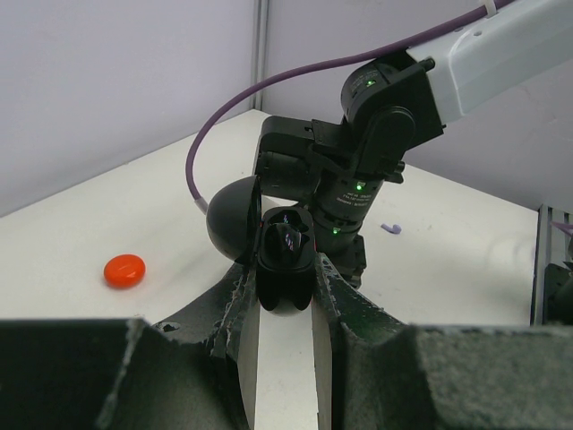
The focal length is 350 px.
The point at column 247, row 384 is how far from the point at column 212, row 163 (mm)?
Approximately 636 mm.
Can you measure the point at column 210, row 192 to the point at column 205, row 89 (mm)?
Approximately 307 mm.
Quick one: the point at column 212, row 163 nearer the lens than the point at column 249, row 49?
Yep.
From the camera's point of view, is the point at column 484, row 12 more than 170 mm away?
Yep.
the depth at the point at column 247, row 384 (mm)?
Approximately 99 mm.
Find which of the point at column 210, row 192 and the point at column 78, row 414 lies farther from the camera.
The point at column 210, row 192.
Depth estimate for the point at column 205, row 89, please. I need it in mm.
Approximately 796 mm.
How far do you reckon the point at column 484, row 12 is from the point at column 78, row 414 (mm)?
Approximately 330 mm.
